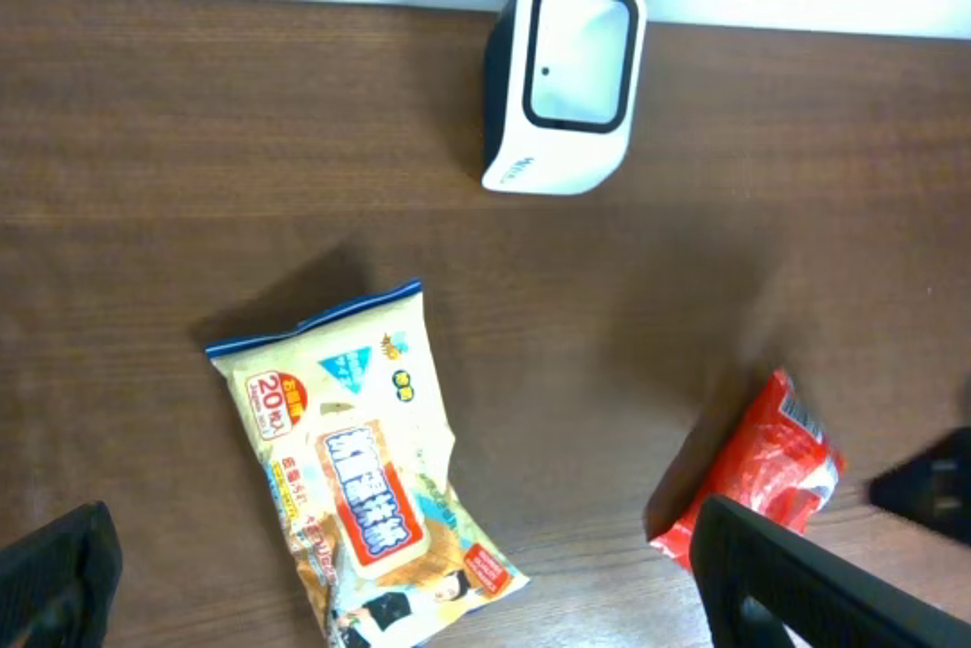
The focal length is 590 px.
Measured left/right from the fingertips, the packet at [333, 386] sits 5 cm left.
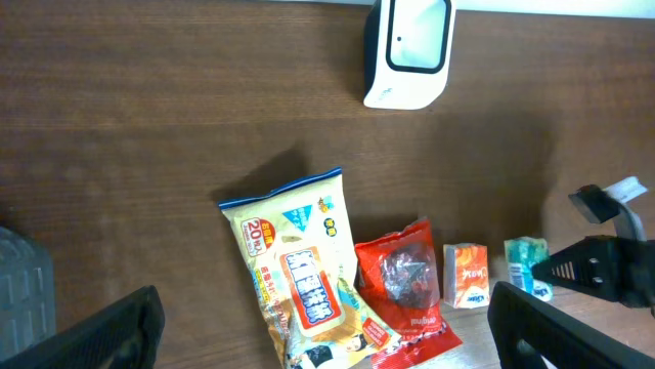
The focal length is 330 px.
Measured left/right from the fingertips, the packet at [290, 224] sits 4 cm left.
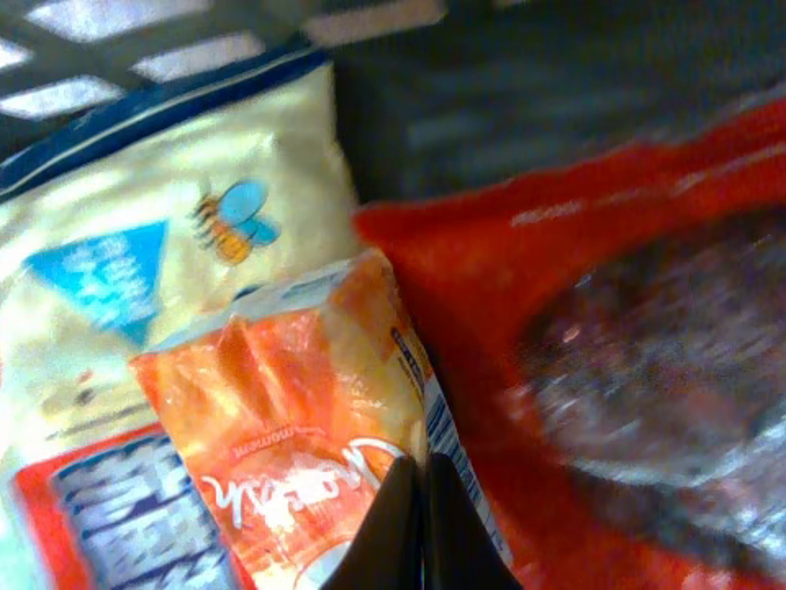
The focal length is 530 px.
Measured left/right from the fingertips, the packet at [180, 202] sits 5 cm left.
